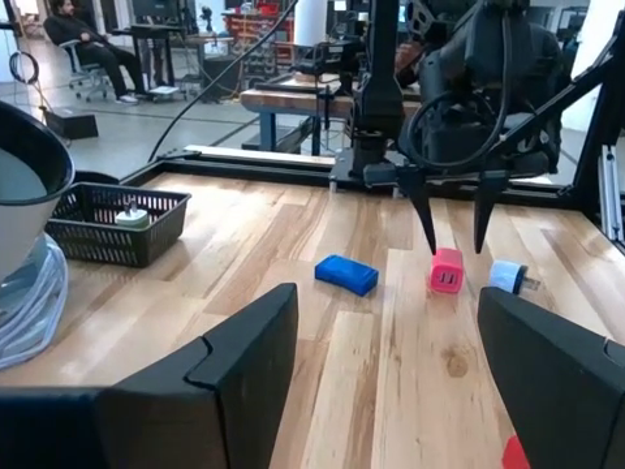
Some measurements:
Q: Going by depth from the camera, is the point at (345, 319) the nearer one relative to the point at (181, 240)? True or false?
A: True
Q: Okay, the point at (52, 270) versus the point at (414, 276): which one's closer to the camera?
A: The point at (52, 270)
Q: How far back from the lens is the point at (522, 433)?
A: 3.2 inches
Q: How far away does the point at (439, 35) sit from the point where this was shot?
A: 15.8 inches
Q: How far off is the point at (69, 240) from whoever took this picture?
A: 18.4 inches
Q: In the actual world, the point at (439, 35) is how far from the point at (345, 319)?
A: 11.4 inches
